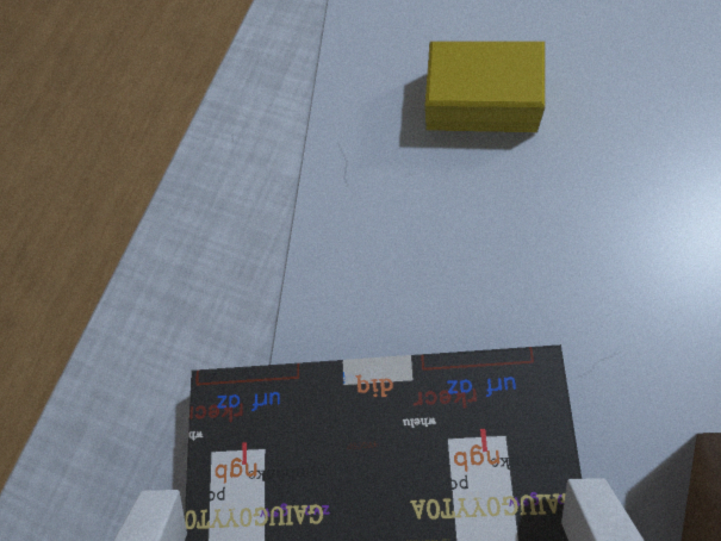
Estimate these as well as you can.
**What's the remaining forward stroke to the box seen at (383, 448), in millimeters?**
Looks like 20 millimeters.

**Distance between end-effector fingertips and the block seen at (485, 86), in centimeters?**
The fingertips are 13.3 centimeters from the block seen at (485, 86).

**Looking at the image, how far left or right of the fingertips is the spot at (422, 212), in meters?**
Just about 0.018 meters to the right.

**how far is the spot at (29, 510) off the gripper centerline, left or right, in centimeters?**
11.1 centimeters to the left, approximately.

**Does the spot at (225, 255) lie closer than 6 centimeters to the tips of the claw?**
no

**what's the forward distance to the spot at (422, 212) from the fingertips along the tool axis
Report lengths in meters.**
Approx. 0.084 meters.

